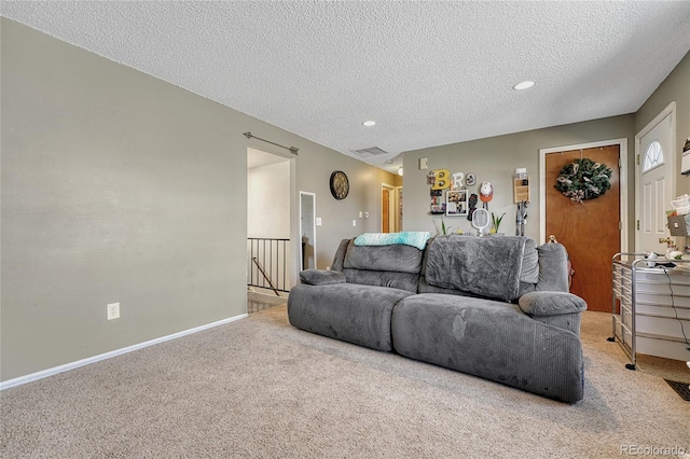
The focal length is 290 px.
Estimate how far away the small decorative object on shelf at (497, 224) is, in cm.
423.8
